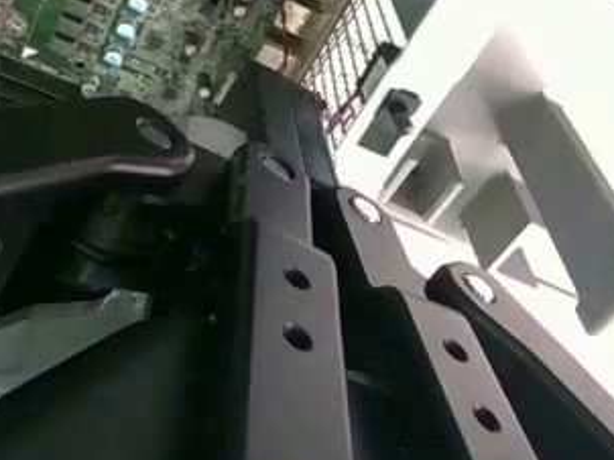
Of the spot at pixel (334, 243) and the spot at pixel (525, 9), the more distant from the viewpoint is the spot at pixel (525, 9).
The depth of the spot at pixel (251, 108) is 14.7 cm.
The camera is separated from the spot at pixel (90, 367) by 7.9 cm.
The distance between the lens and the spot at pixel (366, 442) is 8.9 cm.
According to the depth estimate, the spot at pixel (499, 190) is 42.1 cm from the camera.
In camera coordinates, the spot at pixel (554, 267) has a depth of 46.3 cm.
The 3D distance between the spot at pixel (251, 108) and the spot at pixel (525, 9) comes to 25.8 cm.
